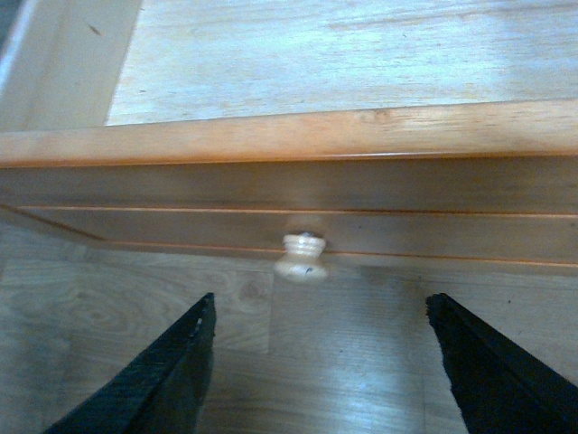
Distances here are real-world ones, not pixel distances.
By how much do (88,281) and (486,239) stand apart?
62.1 centimetres

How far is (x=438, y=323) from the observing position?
9.6cm

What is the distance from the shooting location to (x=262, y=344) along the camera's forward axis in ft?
1.586

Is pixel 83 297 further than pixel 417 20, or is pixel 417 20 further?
pixel 83 297

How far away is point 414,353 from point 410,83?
337 millimetres

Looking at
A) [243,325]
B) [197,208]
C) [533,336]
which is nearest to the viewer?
[197,208]

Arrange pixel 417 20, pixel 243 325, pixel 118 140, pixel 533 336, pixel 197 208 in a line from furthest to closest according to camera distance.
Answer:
pixel 243 325
pixel 533 336
pixel 417 20
pixel 197 208
pixel 118 140

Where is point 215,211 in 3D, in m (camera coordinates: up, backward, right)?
(0.004, -0.140, -0.029)

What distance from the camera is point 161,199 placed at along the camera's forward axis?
0.132 meters

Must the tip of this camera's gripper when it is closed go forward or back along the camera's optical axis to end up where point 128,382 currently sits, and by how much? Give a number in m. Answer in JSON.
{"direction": "back", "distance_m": 0.035}

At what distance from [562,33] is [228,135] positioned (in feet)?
0.642

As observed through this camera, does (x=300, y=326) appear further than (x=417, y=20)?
Yes

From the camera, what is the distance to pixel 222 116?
23.0 centimetres

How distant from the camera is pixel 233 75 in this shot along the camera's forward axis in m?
0.236

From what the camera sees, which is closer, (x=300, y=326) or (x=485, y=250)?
(x=485, y=250)

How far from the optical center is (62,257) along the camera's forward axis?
2.043 feet

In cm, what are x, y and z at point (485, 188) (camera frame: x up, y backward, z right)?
(0.9, -9.4, 5.2)

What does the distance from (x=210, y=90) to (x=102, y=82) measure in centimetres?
8.1

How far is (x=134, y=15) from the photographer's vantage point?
0.275 metres

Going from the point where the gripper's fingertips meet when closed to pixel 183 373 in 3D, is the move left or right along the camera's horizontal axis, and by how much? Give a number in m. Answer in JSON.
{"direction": "left", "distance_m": 0.030}

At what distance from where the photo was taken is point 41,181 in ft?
0.421

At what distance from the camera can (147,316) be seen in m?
0.545

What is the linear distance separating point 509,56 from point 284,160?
0.555 feet

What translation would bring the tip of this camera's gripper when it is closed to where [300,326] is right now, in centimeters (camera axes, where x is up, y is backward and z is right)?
(-11.7, -37.5, 0.6)

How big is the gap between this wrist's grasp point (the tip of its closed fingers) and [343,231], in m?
0.052

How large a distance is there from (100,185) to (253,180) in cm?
5.9

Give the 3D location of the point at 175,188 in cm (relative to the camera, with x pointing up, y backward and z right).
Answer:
(1.1, -12.0, -3.8)
